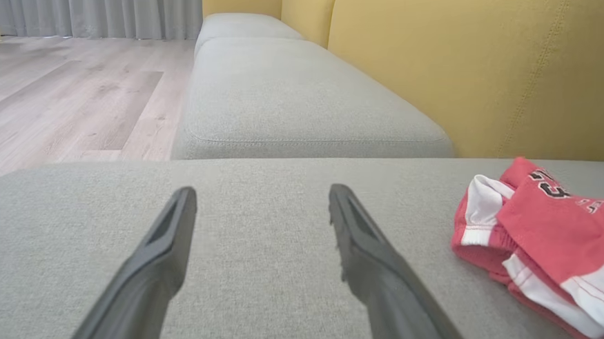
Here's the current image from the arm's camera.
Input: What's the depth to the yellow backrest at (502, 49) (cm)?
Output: 66.7 cm
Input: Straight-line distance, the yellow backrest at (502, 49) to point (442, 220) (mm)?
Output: 477 mm
